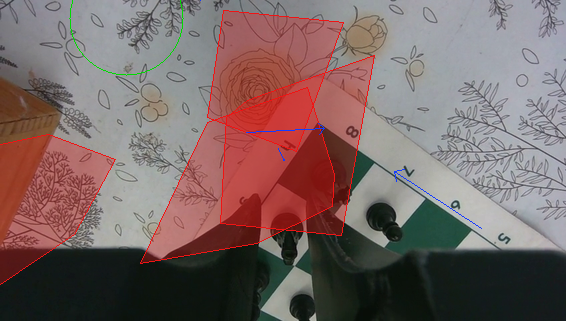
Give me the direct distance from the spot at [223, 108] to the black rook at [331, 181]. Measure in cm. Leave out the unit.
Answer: 6.4
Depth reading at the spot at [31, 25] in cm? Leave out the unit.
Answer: 12.6
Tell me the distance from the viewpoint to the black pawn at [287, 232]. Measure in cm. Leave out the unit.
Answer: 15.1
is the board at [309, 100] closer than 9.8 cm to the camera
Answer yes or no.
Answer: no
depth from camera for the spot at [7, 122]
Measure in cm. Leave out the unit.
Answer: 10.9
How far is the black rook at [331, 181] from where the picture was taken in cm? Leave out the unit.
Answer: 14.5
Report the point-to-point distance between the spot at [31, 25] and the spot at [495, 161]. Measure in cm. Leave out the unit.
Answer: 23.5
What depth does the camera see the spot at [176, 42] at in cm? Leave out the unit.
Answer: 13.0
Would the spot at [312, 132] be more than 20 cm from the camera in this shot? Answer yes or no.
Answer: no
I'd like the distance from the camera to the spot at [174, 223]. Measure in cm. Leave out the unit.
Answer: 15.6
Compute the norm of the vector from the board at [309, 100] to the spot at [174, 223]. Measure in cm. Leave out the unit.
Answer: 9.7
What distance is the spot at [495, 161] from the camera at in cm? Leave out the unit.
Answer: 15.5
